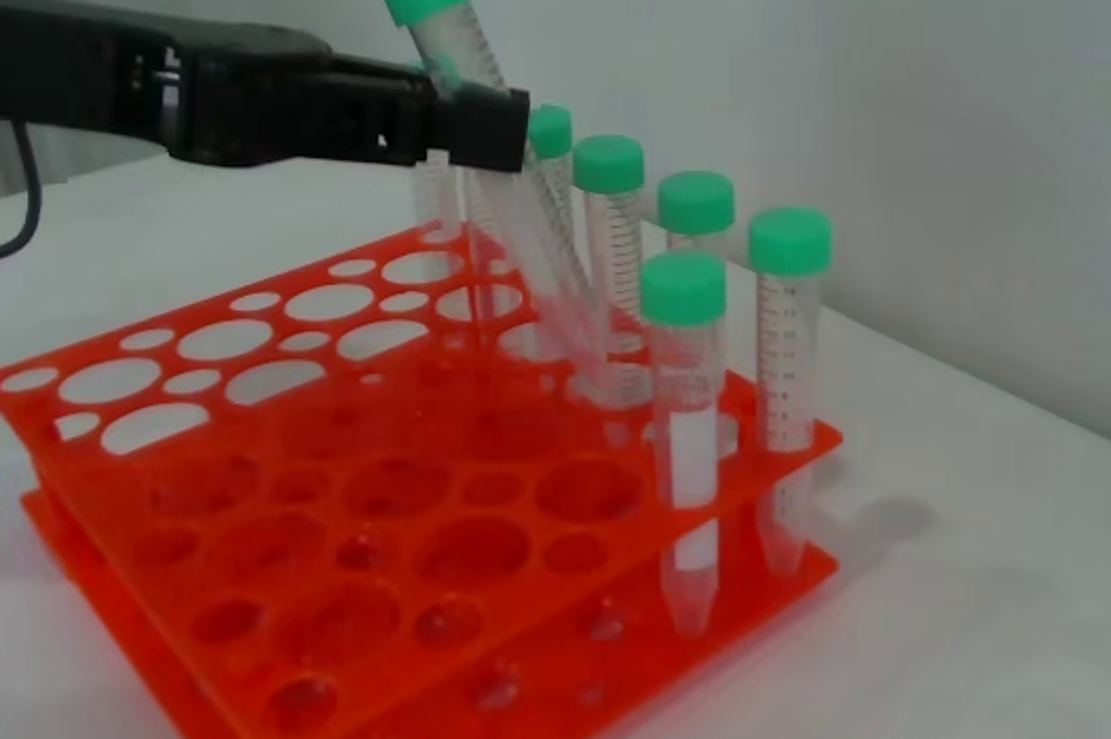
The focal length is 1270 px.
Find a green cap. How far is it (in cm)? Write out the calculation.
Location: (683, 283)
Edges: (641, 289), (725, 289)
Size in the image = 725 - 641 = 84 px
Real size ~ 2.0 cm
Distance = focal length * real size / size in the image = 1270 * 2.0 / 84 = 30.2 cm
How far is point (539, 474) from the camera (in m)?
0.343
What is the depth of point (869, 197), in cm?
50.3
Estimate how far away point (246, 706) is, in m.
0.266
